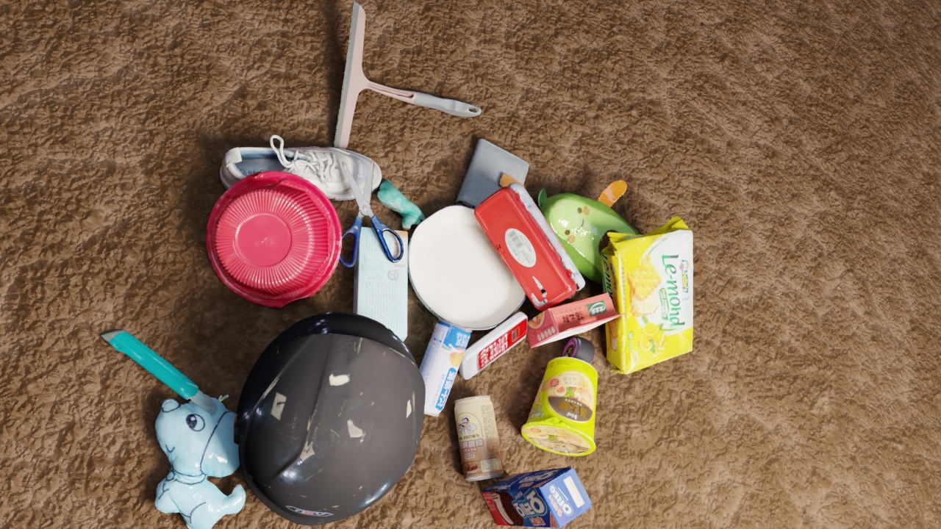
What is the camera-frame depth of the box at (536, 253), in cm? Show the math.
Edges: (493, 193), (563, 300)
Real span across the view ≈ 20.5 cm
Apparent span = √((563 - 493)² + (300 - 193)²) = 128 px
Focal length ≈ 670 px
Depth = focal length × real span / apparent span = 670 × 20.5 / 128 = 107.3 cm
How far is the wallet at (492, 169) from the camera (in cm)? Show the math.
Edges: (495, 144), (472, 208)
Real span across the view ≈ 11.6 cm
Apparent span = √((495 - 472)² + (208 - 144)²) = 68 px
Depth = focal length × real span / apparent span = 670 × 11.6 / 68 = 114.3 cm
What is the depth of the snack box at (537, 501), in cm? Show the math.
Edges: (488, 507), (587, 494)
Real span across the view ≈ 13.4 cm
Apparent span = √((587 - 488)² + (507 - 494)²) = 100 px
Depth = focal length × real span / apparent span = 670 × 13.4 / 100 = 89.8 cm
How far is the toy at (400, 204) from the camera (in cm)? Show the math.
Edges: (380, 183), (417, 224)
Real span across the view ≈ 8.8 cm
Apparent span = √((417 - 380)² + (224 - 183)²) = 55 px
Depth = focal length × real span / apparent span = 670 × 8.8 / 55 = 107.2 cm
